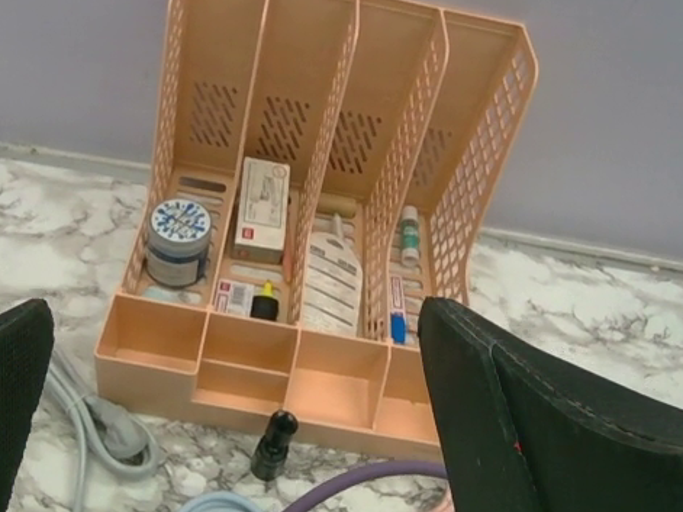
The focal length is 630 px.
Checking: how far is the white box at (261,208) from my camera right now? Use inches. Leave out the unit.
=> 27.2
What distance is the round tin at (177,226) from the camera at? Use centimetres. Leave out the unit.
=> 61.7
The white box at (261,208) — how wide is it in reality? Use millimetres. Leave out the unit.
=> 51
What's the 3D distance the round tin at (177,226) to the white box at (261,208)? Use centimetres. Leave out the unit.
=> 11.3
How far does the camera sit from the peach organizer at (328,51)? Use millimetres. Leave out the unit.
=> 629
